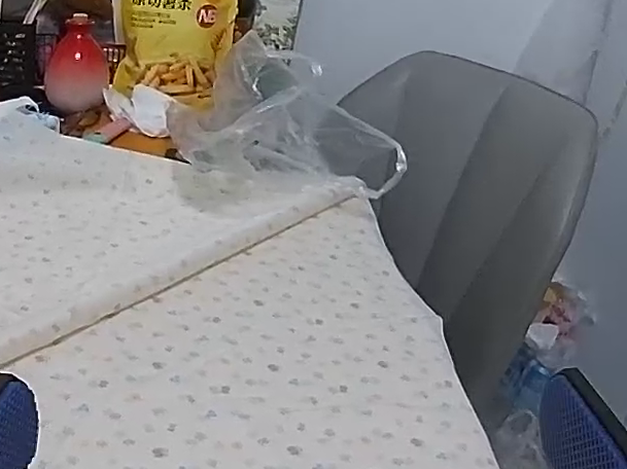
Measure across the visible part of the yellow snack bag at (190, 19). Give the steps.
True size ≈ 17.8 cm
Edges: (120, 12), (233, 24)
Apparent size = √((233 − 120)² + (24 − 12)²) = 114 px
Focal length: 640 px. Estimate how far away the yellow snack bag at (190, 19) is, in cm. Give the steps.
Depth = focal length × true size / apparent size = 640 × 17.8 / 114 = 99.9 cm
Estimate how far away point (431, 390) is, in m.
0.47
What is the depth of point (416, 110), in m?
1.03
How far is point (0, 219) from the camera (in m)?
0.60
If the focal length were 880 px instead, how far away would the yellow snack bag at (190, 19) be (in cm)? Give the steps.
Depth = focal length × true size / apparent size = 880 × 17.8 / 114 = 137.4 cm
